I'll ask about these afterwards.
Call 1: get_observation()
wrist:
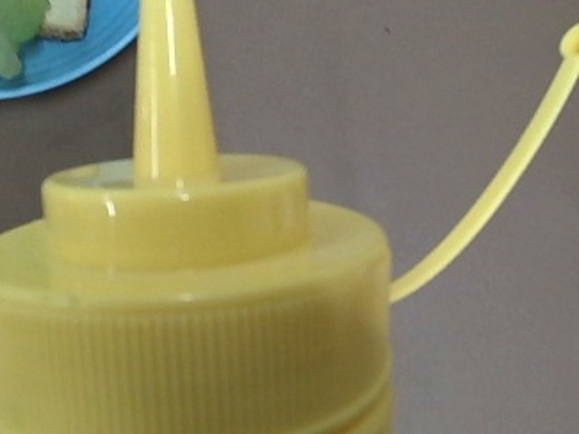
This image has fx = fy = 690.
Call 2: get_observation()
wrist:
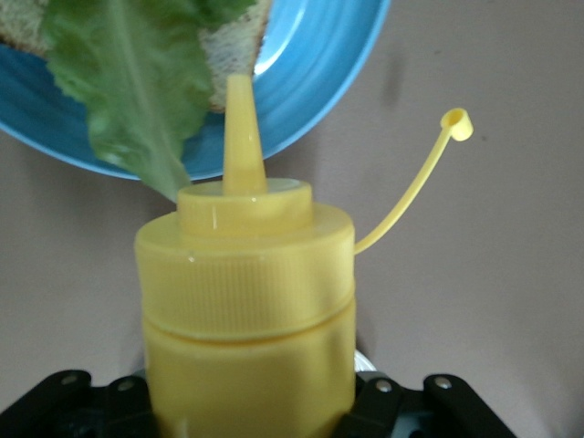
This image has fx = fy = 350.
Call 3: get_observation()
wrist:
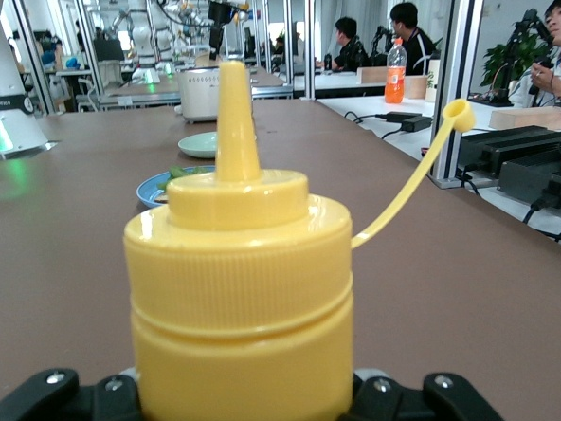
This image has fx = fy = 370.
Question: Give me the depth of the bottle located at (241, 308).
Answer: About 7.4cm

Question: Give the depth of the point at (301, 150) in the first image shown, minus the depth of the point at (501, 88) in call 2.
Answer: 13.9cm

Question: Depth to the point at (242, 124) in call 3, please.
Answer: About 8.7cm

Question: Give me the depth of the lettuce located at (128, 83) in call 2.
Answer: About 13.4cm

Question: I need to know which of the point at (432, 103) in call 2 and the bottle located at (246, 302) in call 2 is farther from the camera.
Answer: The point at (432, 103) in call 2

